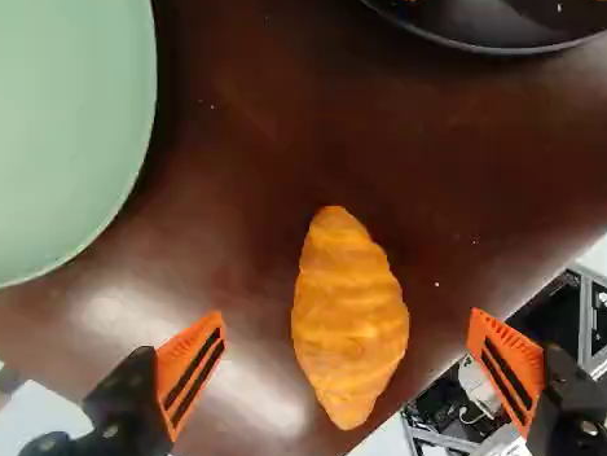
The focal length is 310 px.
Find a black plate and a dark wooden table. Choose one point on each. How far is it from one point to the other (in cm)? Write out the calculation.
Black plate: at (510, 31), depth ≈ 15.2 cm
Dark wooden table: at (245, 167), depth ≈ 17.2 cm
Gap in the image plane ≈ 15.2 cm
Depth gap = 17.2 − 15.2 = 2.0 cm
Distance = √(gap in the image plane² + depth gap²) = √(15.2² + 2.0²) = 15.3 cm
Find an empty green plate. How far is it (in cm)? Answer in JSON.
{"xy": [31, 102], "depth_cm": 14.7}
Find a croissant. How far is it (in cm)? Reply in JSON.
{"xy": [350, 318], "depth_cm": 15.9}
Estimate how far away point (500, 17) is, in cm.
15.2
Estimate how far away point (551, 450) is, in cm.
11.0
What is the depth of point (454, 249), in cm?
19.6
